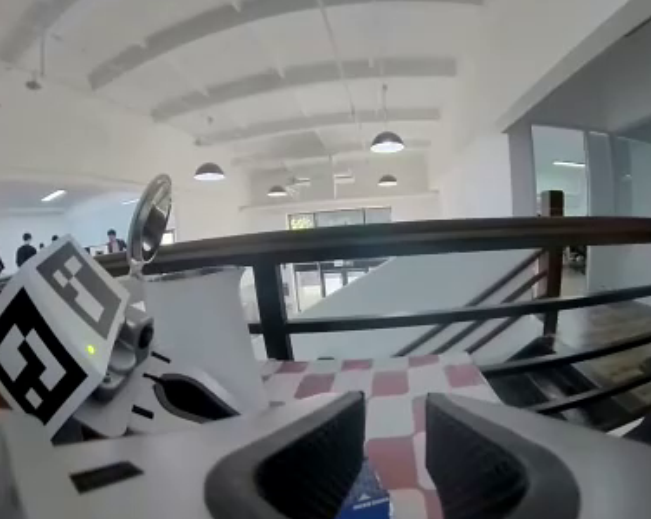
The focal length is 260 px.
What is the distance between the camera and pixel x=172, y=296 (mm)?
322 millimeters
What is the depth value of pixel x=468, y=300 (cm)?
193 centimeters
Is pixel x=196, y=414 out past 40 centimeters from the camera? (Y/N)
N
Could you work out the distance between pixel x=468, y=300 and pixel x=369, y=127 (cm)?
471 centimeters
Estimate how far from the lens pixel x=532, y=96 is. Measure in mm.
1619 millimeters
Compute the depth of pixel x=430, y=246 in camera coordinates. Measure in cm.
55 centimeters
